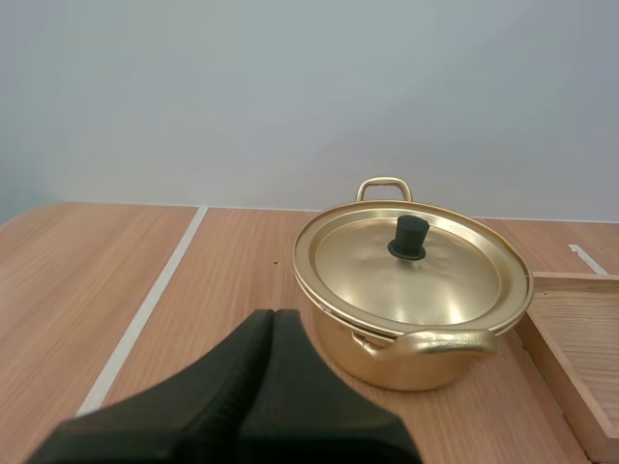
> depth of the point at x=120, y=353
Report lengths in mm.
276 mm
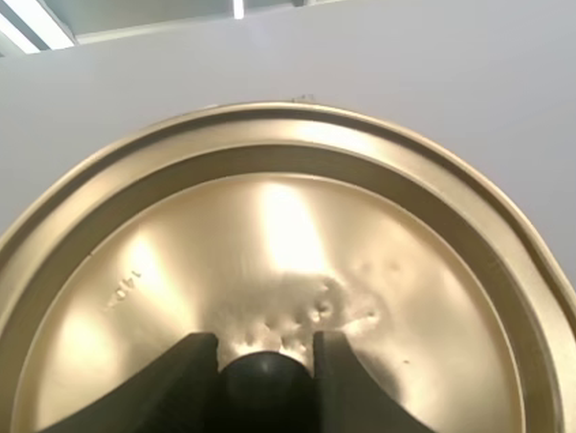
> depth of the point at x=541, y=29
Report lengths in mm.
378 mm
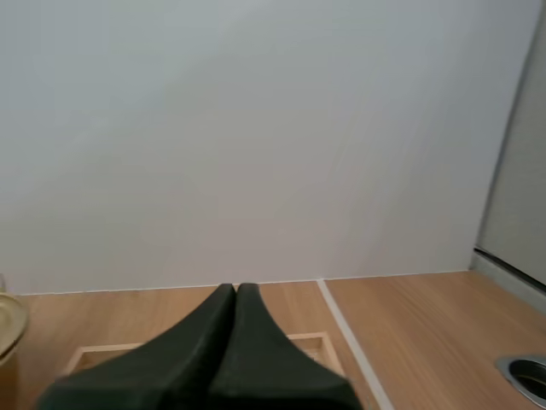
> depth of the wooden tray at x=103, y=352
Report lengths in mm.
325 mm
